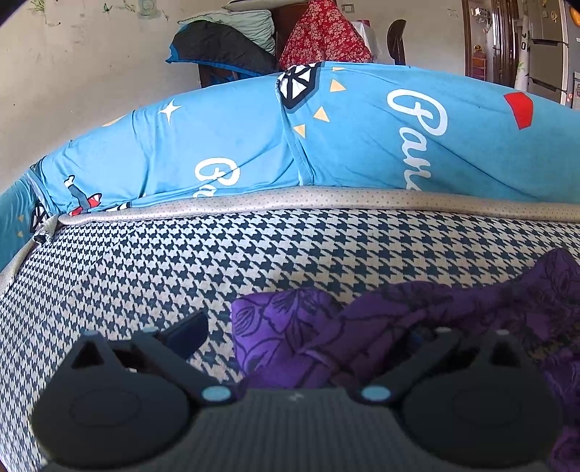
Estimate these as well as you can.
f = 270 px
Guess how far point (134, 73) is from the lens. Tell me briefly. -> I'd estimate 97.2 centimeters.
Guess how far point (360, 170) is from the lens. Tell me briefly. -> I'd estimate 33.9 centimeters.
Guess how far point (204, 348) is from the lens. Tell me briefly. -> I'd estimate 22.8 centimeters.
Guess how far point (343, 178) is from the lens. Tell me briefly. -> I'd estimate 34.8 centimeters.
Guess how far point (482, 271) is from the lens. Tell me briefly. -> I'd estimate 23.3 centimeters.
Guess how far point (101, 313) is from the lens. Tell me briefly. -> I'd estimate 27.1 centimeters.
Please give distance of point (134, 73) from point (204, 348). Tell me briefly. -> ~144.3 centimeters
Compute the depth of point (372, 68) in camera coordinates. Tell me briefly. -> Maybe 29.6 centimeters.
